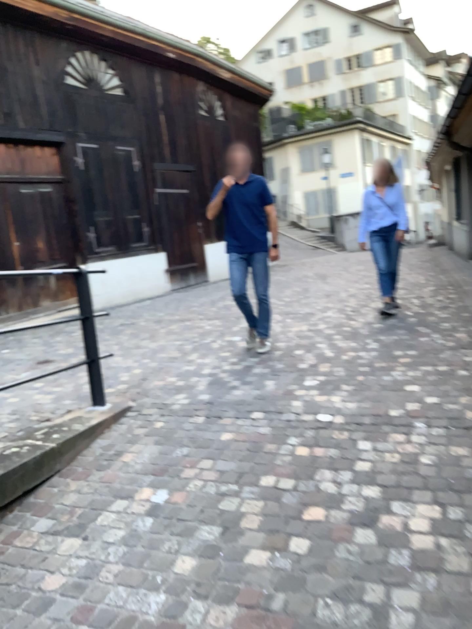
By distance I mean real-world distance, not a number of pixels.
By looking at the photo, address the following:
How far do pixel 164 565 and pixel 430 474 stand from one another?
49.1 inches

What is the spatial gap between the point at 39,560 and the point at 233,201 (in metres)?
3.26

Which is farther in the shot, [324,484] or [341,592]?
[324,484]

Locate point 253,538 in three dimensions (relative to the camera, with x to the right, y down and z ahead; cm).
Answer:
(7, 94, 215)

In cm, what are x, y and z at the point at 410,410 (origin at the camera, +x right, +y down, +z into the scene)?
(104, 61, 312)

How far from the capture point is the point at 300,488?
8.09ft

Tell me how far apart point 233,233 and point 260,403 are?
1.75 metres

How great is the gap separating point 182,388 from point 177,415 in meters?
0.51

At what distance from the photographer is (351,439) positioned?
285 centimetres

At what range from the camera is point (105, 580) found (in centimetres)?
201

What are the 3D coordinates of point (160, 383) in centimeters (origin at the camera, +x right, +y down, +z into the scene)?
(-59, 59, 415)

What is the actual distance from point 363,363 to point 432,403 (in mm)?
968

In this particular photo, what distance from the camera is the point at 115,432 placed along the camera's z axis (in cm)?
334

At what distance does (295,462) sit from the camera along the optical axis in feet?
8.90

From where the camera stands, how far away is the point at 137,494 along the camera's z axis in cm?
261

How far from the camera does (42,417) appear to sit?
11.7 ft

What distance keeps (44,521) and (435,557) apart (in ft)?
5.63

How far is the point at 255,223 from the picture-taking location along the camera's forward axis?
462cm

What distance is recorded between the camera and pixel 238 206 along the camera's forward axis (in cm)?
465
